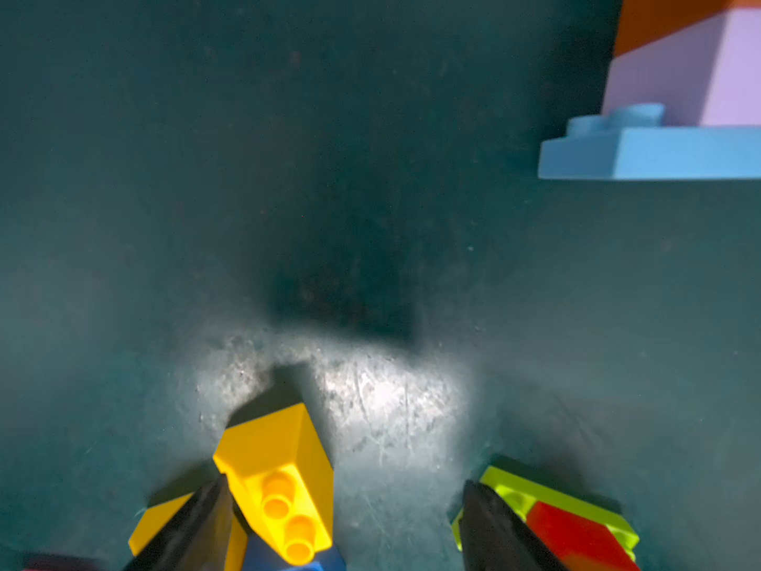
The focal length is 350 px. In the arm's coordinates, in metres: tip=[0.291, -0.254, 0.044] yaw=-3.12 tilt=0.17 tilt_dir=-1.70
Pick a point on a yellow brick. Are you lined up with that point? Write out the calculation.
Yellow brick: pixel (278, 480)
Going straight down, the gripper lands at: (344, 426)
Gap right in the picture ≈ -0.020 m
Gap up in the picture ≈ 0.002 m
Picture right, in the arm's axes = (cos(yaw), sin(yaw)) = (cos(-3.12), sin(-3.12)) = (-1.000, -0.022)
Picture up, in the arm's axes = (-sin(yaw), cos(yaw)) = (0.022, -1.000)
Move = gap right * picture right + gap up * picture up = -0.020 * (-1.000, -0.022) + 0.002 * (0.022, -1.000) = (0.020, -0.002) m
Goal = tip + move = (0.291, -0.254) + (0.020, -0.002) = (0.311, -0.256) m
Distance to move = sqrt(0.020^2 + (-0.002)^2) = 0.02010 m
Lined up (within 0.02 m)? 0.02010 >= 0.02, so no
